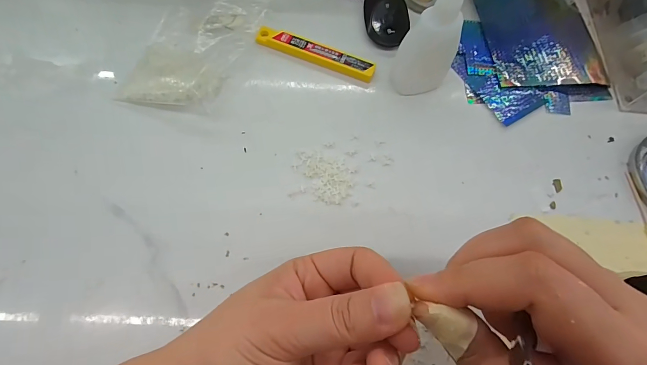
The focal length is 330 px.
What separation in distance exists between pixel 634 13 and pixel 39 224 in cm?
64.1

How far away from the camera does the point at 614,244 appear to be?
236 millimetres

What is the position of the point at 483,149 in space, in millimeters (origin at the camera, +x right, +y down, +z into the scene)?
(124, -26, 259)

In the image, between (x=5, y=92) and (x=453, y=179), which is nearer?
(x=453, y=179)

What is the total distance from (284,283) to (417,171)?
13.4 centimetres

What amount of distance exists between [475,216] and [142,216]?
0.755 feet

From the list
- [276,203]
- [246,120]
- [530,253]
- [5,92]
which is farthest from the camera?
[5,92]

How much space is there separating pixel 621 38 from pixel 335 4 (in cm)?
24.8

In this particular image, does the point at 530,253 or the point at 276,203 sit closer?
the point at 530,253

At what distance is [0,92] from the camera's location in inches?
14.22

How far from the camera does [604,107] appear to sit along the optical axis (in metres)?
0.28

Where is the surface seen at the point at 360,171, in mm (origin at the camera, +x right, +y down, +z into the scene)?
(27, -8, 245)

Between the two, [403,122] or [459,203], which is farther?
[403,122]

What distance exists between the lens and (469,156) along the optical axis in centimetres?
25.7

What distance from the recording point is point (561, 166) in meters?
0.26

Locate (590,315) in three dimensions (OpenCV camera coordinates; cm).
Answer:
(8.1, 4.0, 10.1)

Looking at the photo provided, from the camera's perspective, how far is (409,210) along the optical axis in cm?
23.4

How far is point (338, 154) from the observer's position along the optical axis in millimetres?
250

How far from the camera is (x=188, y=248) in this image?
22.1 centimetres

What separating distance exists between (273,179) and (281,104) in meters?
0.07

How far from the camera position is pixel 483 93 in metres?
0.28

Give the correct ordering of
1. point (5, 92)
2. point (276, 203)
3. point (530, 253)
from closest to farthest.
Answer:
point (530, 253)
point (276, 203)
point (5, 92)
